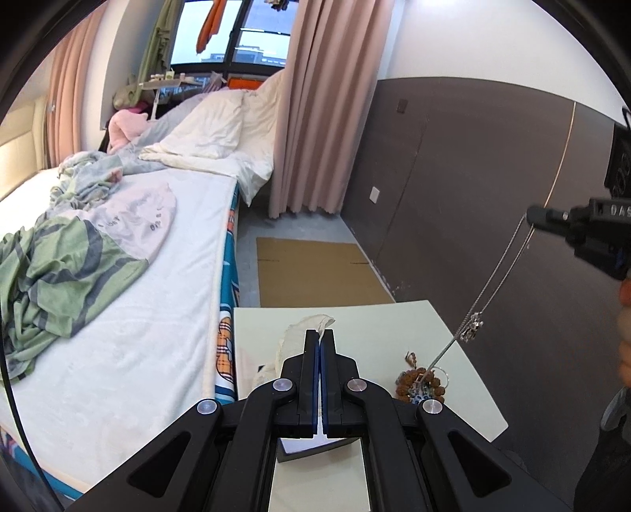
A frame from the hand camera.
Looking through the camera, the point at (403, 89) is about 1.097 m away.
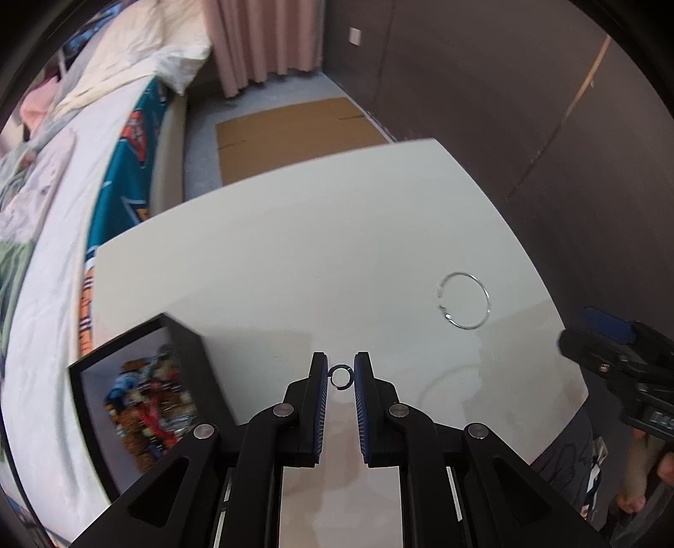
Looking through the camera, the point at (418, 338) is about 0.189 m away.
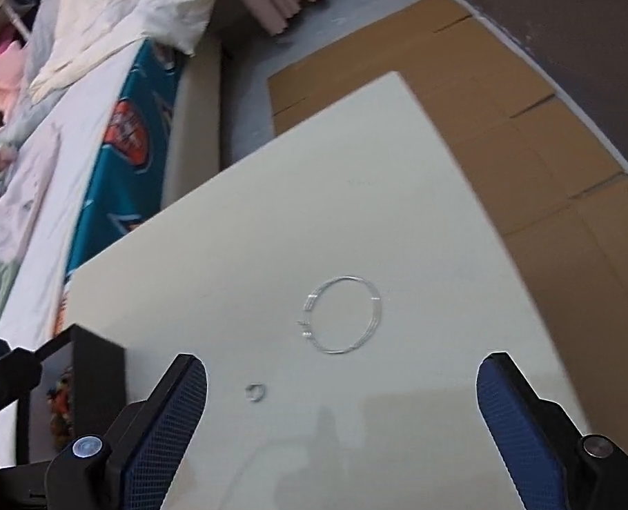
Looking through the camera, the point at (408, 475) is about 0.191 m away.
